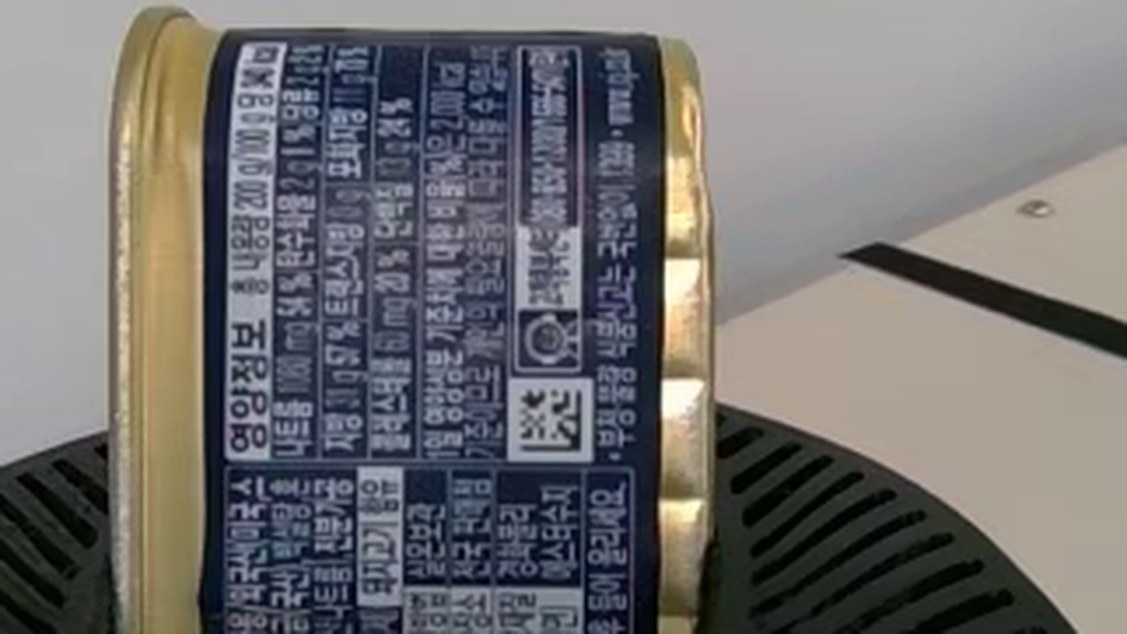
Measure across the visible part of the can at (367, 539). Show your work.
Physical size ≈ 4.5 cm
Edge pixels: (113, 539), (708, 539)
Size in the image = 708 - 113 = 595 px
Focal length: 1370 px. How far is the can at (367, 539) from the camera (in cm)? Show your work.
Distance from the camera = focal length × physical size / size in the image = 1370 × 4.5 / 595 = 10.4 cm
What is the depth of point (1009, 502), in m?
0.447
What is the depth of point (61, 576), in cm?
10.7
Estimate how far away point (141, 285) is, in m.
0.103
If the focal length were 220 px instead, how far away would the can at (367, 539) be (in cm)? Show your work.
Distance from the camera = focal length × physical size / size in the image = 220 × 4.5 / 595 = 1.7 cm
